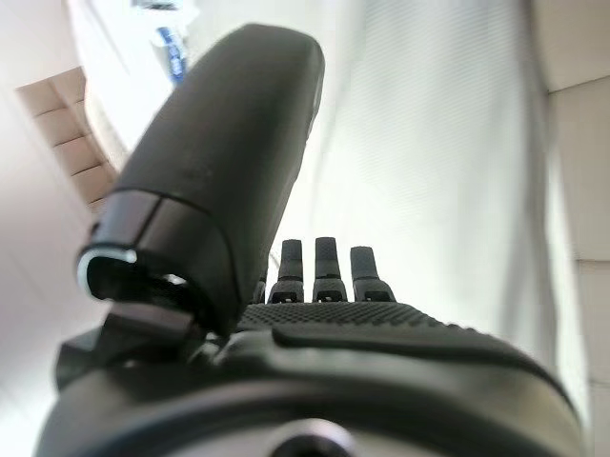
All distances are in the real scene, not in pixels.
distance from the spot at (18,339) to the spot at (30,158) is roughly 77 cm
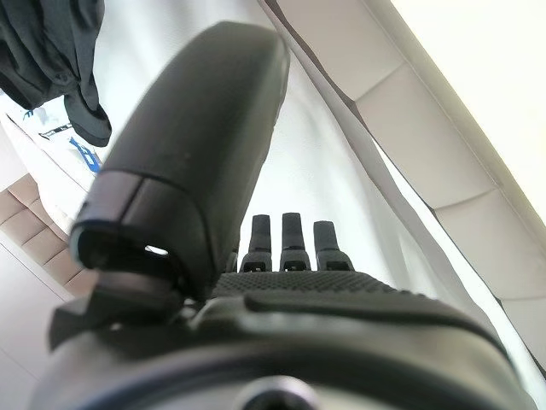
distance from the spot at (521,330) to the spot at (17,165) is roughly 200 cm
